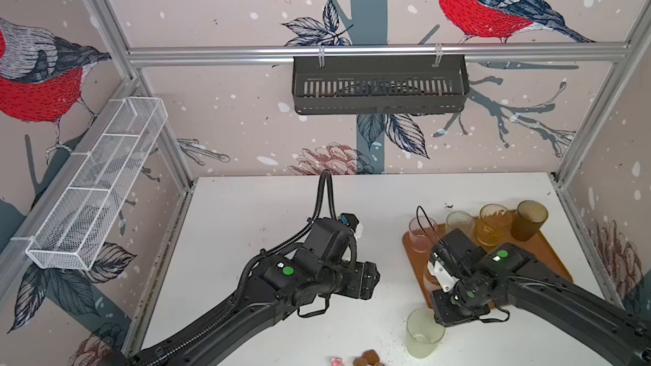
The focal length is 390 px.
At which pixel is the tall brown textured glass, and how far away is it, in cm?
(531, 215), 106.0 cm
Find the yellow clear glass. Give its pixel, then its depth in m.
(491, 216), 1.059 m
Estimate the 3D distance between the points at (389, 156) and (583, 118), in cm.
55.3
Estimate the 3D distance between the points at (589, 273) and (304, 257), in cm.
80.7
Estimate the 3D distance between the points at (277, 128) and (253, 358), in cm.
61.9
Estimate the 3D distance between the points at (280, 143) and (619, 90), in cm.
91.6
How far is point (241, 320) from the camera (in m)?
0.493
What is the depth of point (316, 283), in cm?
58.6
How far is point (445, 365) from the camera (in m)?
0.865
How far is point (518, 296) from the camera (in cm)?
55.4
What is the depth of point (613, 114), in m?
1.031
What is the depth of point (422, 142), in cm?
118.5
